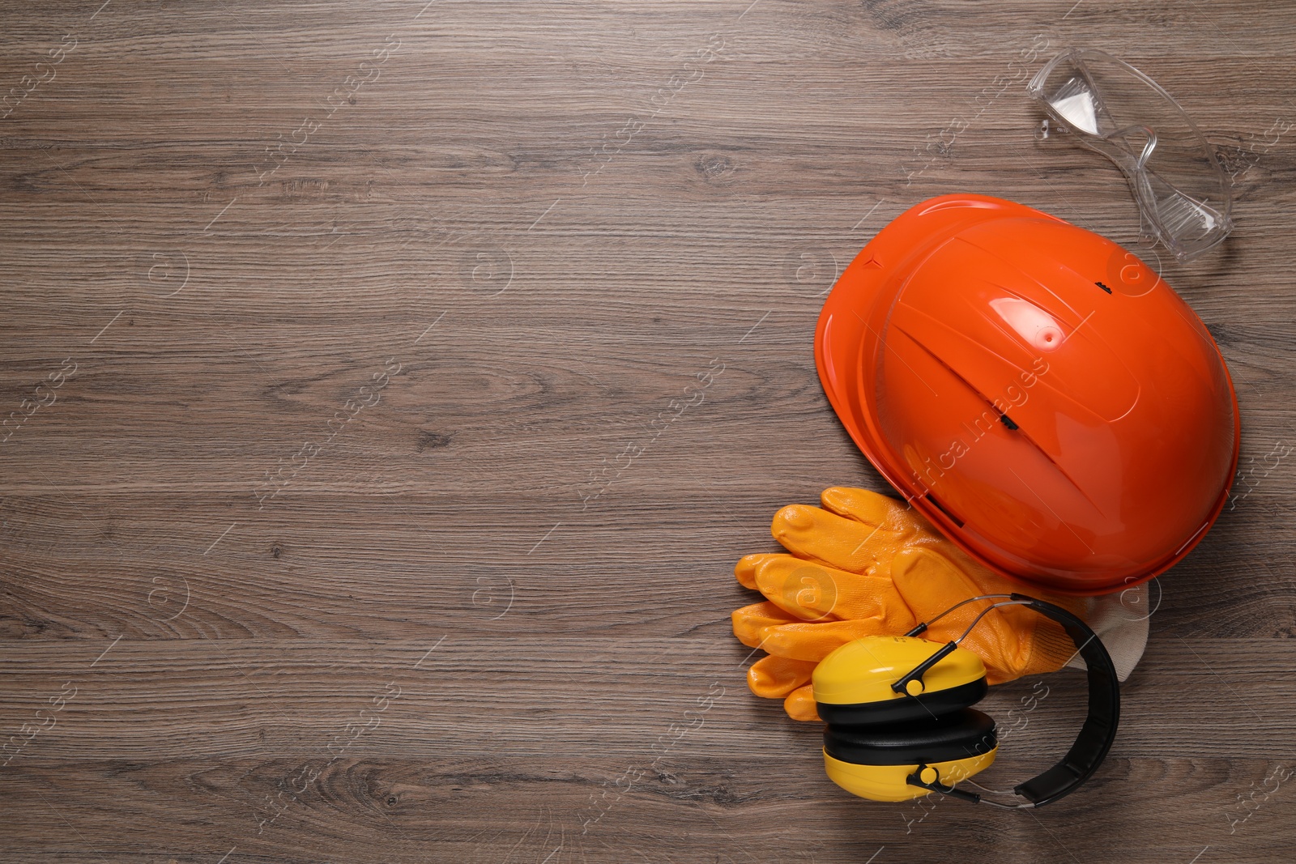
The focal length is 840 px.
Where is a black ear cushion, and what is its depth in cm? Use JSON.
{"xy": [905, 706], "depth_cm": 47.7}
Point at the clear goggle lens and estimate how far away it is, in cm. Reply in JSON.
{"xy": [1142, 144], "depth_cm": 58.1}
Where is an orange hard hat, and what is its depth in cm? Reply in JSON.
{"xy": [1033, 394], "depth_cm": 47.5}
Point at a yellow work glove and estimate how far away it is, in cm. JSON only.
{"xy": [878, 596], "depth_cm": 55.8}
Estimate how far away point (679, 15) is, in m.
0.59
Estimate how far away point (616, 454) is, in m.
0.58
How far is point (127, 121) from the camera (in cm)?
59.6
